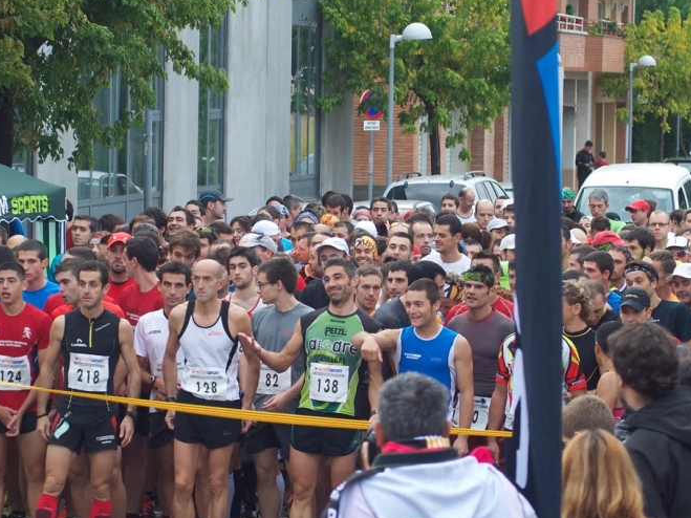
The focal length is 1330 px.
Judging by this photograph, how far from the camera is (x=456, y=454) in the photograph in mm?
3877

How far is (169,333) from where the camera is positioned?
334 inches

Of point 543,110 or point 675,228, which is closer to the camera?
point 543,110

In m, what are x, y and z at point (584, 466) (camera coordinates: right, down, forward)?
(0.78, 0.68, 4.35)

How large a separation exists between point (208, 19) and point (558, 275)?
47.3 ft

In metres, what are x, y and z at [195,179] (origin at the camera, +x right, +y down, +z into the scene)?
(-3.16, -1.67, 28.01)

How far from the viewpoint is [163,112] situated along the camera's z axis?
2671 cm

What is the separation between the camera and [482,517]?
3761 millimetres

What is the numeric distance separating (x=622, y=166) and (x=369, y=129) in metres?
5.05

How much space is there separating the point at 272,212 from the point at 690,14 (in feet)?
133

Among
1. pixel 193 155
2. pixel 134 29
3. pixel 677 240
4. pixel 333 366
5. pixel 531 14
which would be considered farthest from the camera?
pixel 193 155

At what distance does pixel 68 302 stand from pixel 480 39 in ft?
79.9

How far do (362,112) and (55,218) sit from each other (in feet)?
67.8

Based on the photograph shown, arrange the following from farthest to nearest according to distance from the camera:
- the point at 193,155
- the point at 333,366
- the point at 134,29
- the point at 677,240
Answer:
1. the point at 193,155
2. the point at 134,29
3. the point at 677,240
4. the point at 333,366

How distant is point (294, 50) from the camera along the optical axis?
3364 centimetres

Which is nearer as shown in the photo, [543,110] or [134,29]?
[543,110]

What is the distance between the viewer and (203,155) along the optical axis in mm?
29282

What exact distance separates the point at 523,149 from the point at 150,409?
5.97m

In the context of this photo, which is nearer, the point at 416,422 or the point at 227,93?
the point at 416,422

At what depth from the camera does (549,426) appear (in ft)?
11.5

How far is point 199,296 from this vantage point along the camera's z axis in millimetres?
8254

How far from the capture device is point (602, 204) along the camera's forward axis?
17.5 m

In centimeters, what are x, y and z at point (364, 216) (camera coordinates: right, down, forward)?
(23, -53, 1651)
